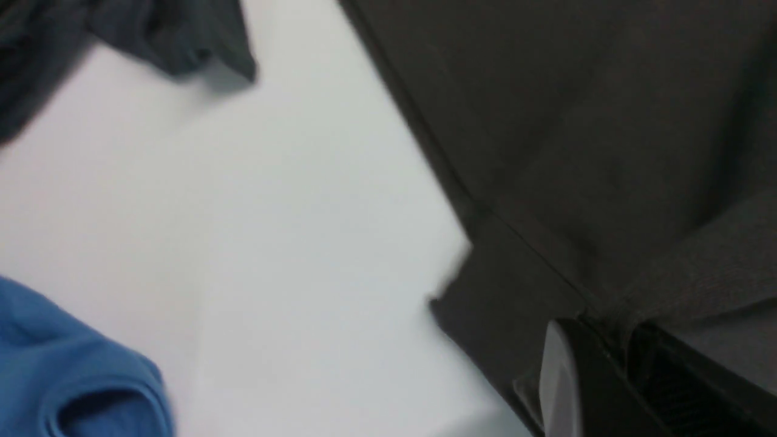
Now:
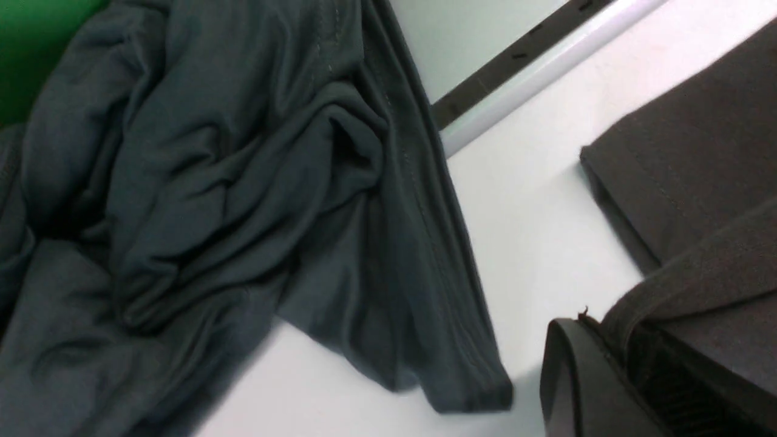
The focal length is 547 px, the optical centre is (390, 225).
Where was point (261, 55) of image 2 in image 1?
out of view
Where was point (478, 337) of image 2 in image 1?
[237, 24]
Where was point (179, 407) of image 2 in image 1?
[11, 100]
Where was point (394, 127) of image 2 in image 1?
out of view
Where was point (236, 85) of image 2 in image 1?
out of view
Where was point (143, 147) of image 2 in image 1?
out of view
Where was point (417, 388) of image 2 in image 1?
[200, 81]
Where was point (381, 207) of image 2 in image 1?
out of view
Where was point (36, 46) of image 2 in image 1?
out of view
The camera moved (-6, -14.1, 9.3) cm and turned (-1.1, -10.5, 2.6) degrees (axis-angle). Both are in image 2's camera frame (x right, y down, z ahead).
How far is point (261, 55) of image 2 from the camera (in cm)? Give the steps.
In image 1: out of view, so can't triangulate
Depth ≈ 18.3 cm
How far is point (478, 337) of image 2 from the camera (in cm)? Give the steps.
In image 1: (237, 24)
Lens distortion: small
Corrected for the turn = (237, 24) rotated by (1.1, 10.5, -2.6) degrees = (331, 24)
Parallax in y = 24 - 337 = -313 px
Pixels from centre = 24 - 225 = -201 px
Depth = (focal length × move down - pixels from centre × move ahead) / parallax = (547 × (-14.1) - (-201) × 9.3) / (-313) = (-7712.7 - (-1869.3)) / (-313) = -5843.4 / (-313) = 18.7 cm
